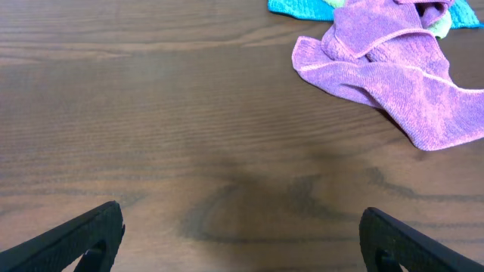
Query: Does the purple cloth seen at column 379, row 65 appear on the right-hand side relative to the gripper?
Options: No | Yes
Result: Yes
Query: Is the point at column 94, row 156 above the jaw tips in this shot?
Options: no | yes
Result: yes
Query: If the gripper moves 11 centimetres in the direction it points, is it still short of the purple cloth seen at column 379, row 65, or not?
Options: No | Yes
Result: Yes
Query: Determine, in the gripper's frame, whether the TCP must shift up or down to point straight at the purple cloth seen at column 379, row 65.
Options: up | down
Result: up
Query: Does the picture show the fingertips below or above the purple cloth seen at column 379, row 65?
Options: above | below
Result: below
